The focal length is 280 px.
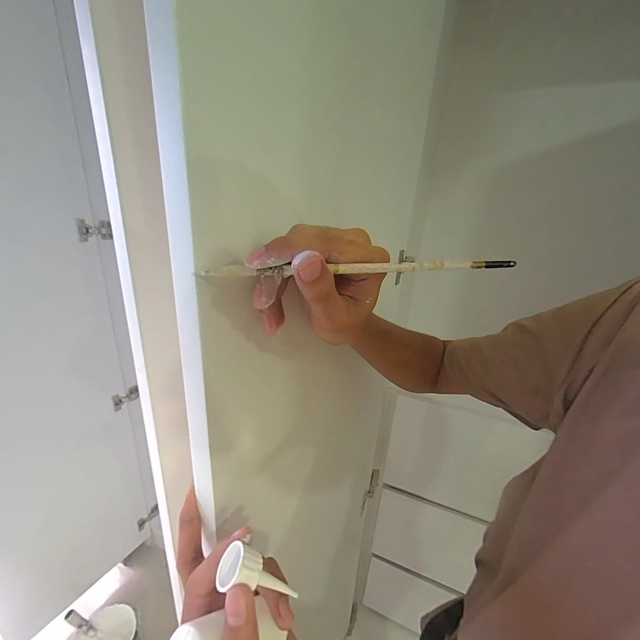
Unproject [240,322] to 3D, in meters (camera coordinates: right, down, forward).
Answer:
(-0.053, 0.002, 0.188)

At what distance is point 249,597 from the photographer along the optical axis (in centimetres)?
15.7

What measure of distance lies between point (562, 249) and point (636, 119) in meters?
0.427

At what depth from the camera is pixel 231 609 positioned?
0.497ft

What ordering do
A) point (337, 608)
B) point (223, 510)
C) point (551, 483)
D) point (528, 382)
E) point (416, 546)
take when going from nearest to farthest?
point (223, 510) < point (551, 483) < point (528, 382) < point (416, 546) < point (337, 608)

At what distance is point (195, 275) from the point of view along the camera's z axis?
0.151 meters

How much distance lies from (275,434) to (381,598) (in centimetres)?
119.1

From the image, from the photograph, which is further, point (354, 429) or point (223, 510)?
point (354, 429)

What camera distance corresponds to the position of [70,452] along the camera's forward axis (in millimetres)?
776

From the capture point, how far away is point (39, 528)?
0.798 meters

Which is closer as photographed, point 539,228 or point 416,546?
point 416,546

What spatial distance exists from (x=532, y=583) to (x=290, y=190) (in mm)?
543

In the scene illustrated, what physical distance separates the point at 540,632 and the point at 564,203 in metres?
1.113

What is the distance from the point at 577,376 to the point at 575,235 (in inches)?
42.73

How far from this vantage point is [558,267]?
1.086 metres

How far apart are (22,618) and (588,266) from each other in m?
2.212

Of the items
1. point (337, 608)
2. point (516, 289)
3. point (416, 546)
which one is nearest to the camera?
point (416, 546)

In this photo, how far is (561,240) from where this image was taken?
40.03 inches

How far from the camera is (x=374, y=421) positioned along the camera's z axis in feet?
2.584

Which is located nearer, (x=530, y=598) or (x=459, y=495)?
(x=530, y=598)

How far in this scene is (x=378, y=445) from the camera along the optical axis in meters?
0.796

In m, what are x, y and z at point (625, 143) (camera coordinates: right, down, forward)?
(0.804, -0.465, 0.750)

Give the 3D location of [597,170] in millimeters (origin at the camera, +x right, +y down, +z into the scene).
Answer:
(799, -429, 820)
